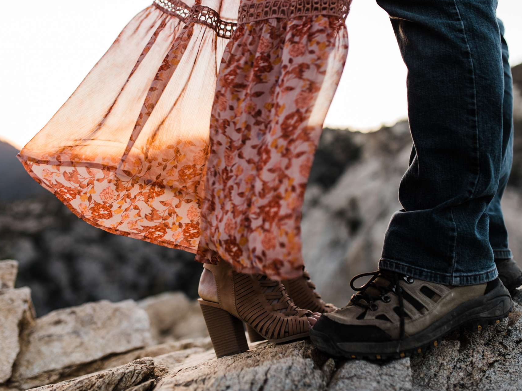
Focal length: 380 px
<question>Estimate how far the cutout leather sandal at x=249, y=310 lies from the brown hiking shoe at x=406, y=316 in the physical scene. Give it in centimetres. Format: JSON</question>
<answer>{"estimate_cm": 24.0}</answer>
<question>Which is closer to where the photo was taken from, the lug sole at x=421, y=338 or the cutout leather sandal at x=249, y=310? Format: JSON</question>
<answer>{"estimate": "lug sole"}</answer>
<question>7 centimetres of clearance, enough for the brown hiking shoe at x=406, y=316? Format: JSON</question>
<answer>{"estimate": false}</answer>
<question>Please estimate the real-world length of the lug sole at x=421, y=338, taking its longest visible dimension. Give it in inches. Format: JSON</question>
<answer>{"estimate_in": 10.9}</answer>
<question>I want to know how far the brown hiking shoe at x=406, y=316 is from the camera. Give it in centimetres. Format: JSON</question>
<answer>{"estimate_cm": 54.2}</answer>
